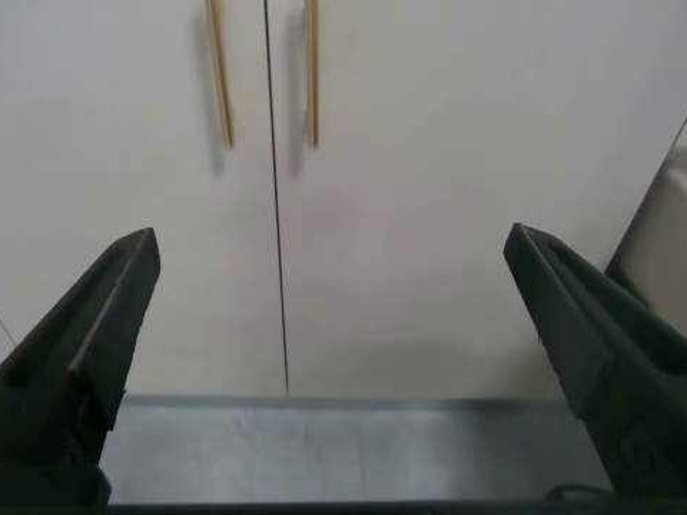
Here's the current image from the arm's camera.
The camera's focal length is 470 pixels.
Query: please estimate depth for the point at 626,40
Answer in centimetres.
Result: About 42.6 cm.
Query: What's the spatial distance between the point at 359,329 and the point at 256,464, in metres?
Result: About 0.313 m.
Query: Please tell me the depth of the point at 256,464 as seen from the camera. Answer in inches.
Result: About 30.0 in.
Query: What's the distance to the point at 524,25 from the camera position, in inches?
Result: About 16.1 in.
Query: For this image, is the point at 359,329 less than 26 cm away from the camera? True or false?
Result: False.
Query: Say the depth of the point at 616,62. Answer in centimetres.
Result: About 43.7 cm.
